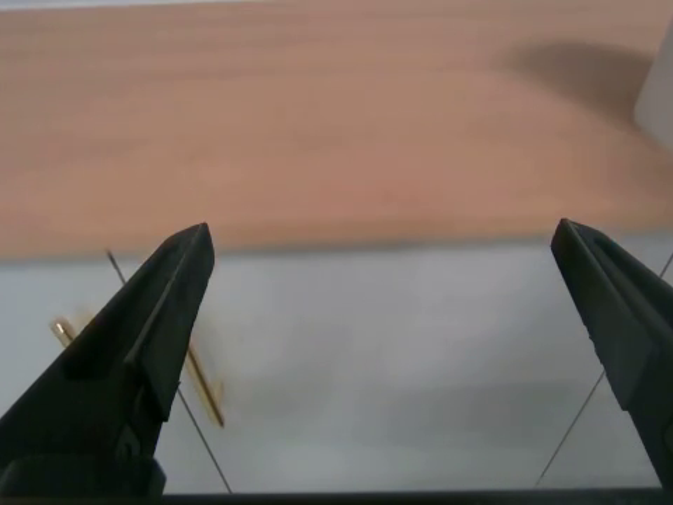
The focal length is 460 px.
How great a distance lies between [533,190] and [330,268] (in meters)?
0.14

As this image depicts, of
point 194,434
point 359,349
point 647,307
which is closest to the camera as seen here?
point 647,307

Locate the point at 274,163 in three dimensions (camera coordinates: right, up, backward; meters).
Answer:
(-0.041, 0.059, -0.305)

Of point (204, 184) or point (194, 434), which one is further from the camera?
point (194, 434)

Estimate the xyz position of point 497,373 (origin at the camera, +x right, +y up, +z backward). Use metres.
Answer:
(0.143, -0.108, -0.399)

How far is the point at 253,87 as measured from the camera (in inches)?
16.01

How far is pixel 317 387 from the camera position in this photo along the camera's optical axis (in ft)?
1.31

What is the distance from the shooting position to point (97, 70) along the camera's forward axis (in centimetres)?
45.5

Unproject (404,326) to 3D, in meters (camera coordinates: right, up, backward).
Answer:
(0.051, -0.055, -0.340)

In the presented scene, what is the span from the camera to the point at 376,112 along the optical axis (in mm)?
360

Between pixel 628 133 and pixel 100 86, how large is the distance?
447 millimetres

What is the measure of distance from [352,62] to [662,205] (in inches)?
12.02

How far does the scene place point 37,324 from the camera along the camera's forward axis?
0.32 meters

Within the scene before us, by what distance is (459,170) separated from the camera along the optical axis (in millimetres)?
292

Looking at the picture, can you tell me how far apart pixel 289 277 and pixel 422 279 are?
0.290 ft

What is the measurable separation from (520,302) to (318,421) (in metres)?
0.23

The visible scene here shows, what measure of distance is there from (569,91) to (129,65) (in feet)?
1.39

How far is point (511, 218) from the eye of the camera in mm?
259

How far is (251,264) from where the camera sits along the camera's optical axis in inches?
11.17

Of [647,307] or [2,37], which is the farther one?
[2,37]

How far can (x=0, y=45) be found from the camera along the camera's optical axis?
1.769 ft

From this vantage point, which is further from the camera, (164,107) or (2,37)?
(2,37)

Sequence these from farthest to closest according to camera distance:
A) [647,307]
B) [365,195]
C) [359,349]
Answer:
[359,349] → [365,195] → [647,307]
